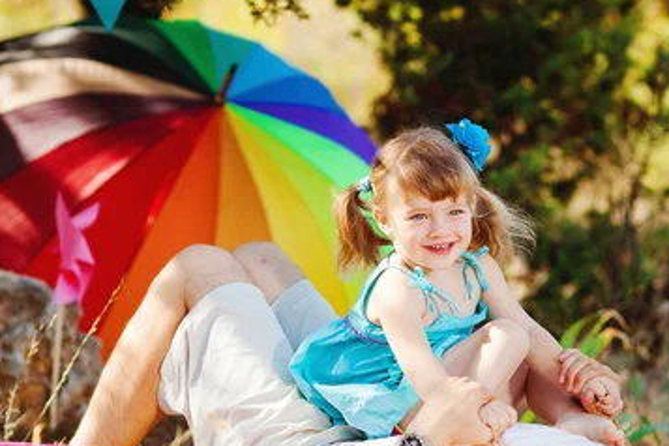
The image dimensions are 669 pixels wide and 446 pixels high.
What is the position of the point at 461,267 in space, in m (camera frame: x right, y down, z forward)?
(0.29, 0.10, 2.79)

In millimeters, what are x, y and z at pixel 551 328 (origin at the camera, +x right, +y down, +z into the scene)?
(932, 454, 5213)

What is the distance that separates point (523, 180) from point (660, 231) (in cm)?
98

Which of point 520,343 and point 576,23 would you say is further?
point 576,23

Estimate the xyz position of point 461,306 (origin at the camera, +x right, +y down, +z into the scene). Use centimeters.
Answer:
(29, 19, 275)

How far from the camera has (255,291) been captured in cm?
300

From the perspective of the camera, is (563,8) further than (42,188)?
Yes

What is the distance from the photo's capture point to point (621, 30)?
520 cm

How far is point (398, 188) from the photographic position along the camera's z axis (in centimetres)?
265

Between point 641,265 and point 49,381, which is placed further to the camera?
point 641,265

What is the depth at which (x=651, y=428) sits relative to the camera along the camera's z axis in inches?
134

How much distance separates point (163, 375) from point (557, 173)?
285 cm

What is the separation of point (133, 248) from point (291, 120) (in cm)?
72

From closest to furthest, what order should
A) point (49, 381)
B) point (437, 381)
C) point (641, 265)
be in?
point (437, 381) < point (49, 381) < point (641, 265)

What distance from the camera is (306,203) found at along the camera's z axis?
4146 millimetres

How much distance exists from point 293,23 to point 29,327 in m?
6.72

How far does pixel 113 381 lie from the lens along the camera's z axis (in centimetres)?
292

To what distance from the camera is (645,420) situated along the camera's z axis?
3.65 meters

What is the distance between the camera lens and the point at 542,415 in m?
2.90

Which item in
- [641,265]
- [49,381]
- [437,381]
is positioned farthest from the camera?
[641,265]

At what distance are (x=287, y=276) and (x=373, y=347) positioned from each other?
21.3 inches

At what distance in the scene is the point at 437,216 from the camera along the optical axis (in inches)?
103

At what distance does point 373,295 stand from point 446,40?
2.70m
